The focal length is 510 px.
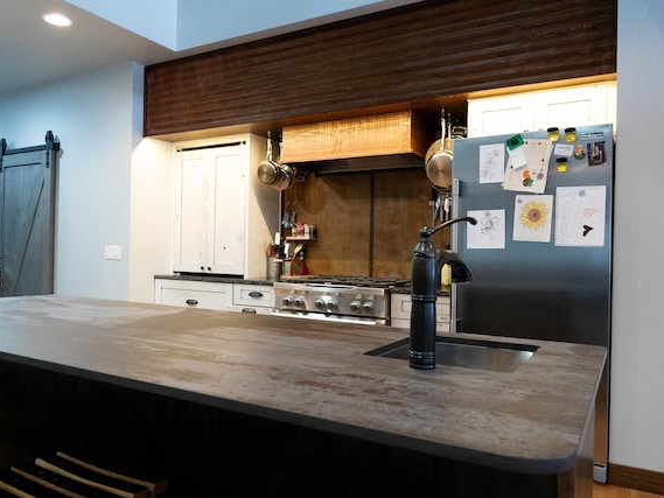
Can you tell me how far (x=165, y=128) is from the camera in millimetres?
4084

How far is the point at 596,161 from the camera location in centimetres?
242

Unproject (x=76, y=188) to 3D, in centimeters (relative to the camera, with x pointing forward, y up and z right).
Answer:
(439, 52, -221)

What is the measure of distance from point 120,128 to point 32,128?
1178mm

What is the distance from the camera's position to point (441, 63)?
2.96 meters

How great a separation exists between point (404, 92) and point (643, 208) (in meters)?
1.45

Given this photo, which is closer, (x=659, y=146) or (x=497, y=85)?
(x=659, y=146)

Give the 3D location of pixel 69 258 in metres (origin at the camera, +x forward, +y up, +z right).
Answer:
(4.44, -0.08, -2.30)

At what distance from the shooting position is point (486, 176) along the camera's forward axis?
2679mm

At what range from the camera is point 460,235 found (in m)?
2.73

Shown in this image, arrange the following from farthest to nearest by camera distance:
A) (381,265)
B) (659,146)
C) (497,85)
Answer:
(381,265) → (497,85) → (659,146)

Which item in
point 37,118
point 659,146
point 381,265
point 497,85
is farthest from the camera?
point 37,118

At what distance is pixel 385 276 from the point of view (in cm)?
386

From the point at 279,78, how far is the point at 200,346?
2.60m

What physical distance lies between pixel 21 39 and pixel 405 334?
356 cm

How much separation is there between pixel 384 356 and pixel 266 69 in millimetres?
2758

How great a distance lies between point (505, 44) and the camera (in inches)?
109

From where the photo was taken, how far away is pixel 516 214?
2.58 meters

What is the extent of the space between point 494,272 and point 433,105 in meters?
1.17

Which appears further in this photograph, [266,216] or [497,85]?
[266,216]

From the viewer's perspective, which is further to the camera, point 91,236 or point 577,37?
point 91,236

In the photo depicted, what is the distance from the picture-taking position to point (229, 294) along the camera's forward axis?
3850 millimetres

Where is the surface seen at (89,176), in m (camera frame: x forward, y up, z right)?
(4.31, 0.61, -2.06)
